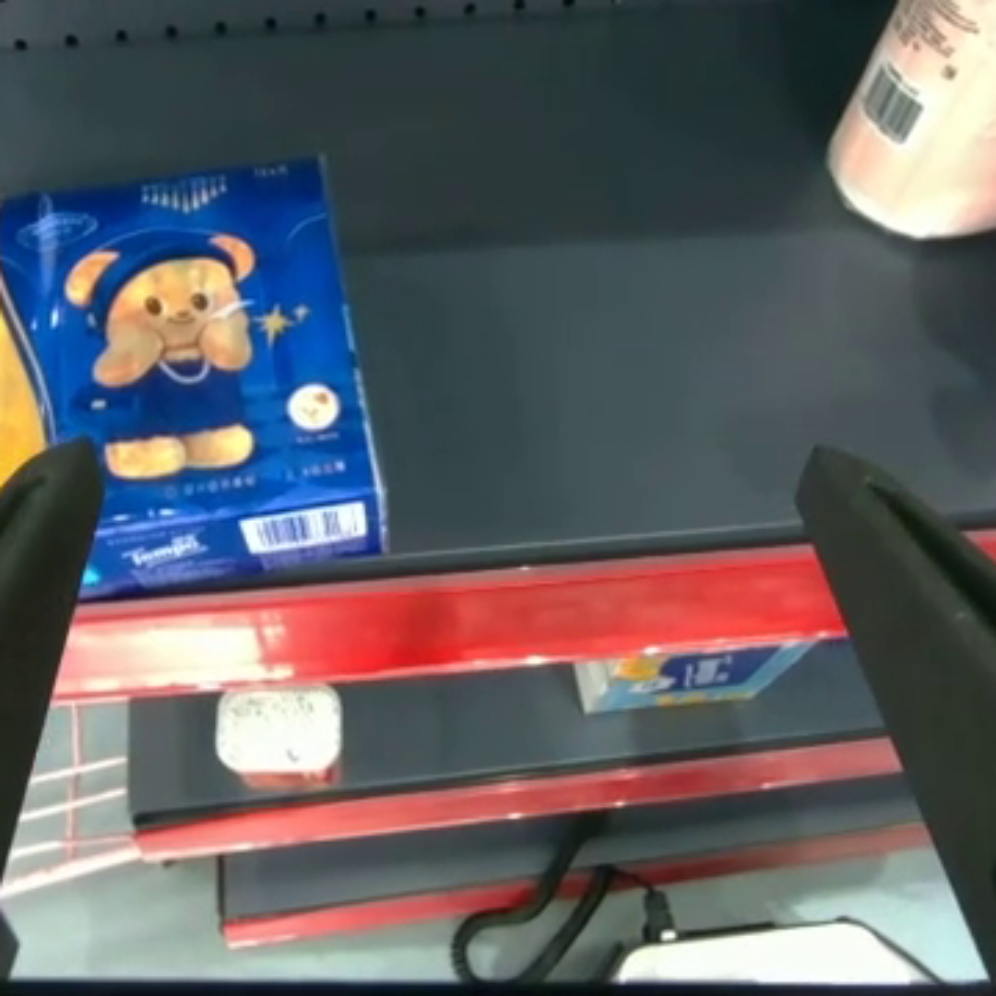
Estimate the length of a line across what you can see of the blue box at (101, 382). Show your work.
Actual size ≈ 14.2 cm
Opposite edges: (79, 192), (127, 591)
Size in pixels = √((127 - 79)² + (591 - 192)²) = 402 px
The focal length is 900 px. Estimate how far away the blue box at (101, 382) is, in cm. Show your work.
Depth = focal length · actual size / size in pixels = 900 · 14.2 / 402 = 31.8 cm
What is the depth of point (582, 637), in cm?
32.3
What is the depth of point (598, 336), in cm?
34.6
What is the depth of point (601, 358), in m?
0.342
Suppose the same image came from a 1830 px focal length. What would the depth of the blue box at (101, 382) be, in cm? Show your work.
Depth = focal length · actual size / size in pixels = 1830 · 14.2 / 402 = 64.6 cm
